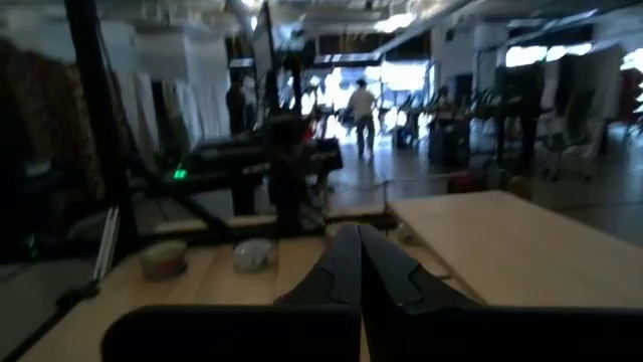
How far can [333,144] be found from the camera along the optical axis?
60.1cm

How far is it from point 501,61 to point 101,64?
17.254 ft

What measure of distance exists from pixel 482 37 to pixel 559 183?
239.7 centimetres

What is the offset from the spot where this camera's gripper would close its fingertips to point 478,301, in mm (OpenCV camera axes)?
(115, 77, 153)

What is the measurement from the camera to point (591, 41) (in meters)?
4.380

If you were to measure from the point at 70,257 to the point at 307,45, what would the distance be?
4.541 meters

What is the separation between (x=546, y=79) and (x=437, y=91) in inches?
55.26

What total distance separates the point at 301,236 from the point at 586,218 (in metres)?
2.835

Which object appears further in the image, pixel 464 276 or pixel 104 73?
pixel 104 73

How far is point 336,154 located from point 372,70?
455.8cm

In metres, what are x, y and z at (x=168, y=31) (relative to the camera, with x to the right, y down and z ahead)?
(-1.995, -1.940, 4.156)

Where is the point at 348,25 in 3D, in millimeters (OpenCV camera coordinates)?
(354, -2291, 4742)

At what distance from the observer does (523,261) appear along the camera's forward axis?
308 millimetres

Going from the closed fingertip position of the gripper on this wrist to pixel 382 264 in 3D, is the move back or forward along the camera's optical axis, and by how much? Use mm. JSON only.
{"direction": "back", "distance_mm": 34}

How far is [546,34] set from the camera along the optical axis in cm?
454.0

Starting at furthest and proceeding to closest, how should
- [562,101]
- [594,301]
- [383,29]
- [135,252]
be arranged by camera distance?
[383,29]
[562,101]
[135,252]
[594,301]

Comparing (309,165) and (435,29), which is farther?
(435,29)

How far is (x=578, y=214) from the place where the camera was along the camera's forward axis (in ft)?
8.758

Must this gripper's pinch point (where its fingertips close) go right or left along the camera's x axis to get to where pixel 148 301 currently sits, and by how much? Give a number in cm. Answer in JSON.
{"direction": "left", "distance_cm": 30.2}

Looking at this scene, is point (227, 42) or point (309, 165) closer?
point (309, 165)

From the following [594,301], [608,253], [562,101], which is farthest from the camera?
[562,101]

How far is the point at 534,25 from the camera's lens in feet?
14.800

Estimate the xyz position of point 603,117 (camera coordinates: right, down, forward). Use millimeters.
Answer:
(2935, -692, 3395)

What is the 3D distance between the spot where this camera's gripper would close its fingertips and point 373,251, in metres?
0.027

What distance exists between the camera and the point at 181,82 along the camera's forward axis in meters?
4.284

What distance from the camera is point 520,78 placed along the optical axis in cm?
389.1

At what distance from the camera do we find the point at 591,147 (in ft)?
11.464
